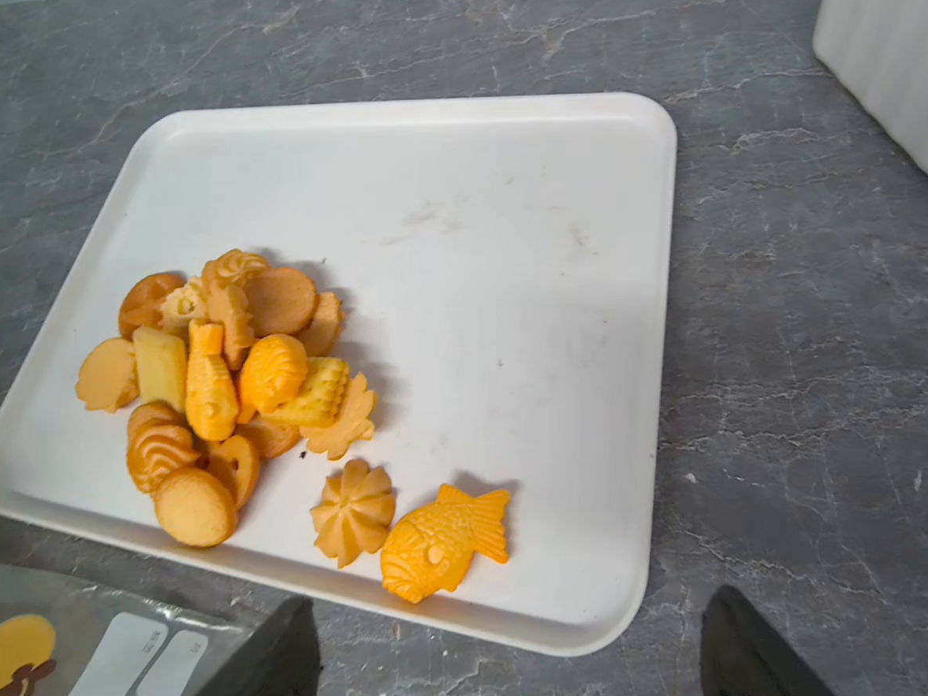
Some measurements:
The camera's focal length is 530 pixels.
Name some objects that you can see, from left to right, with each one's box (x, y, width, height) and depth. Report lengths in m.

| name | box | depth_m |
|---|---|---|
| round brown cookie | [155, 467, 82, 80] | 0.257 |
| yellow corn-shaped cookie | [184, 322, 54, 119] | 0.264 |
| round brown cookie | [240, 267, 78, 69] | 0.302 |
| yellow corn-shaped cookie | [264, 357, 85, 70] | 0.263 |
| orange fish-shaped cookie | [380, 485, 130, 118] | 0.232 |

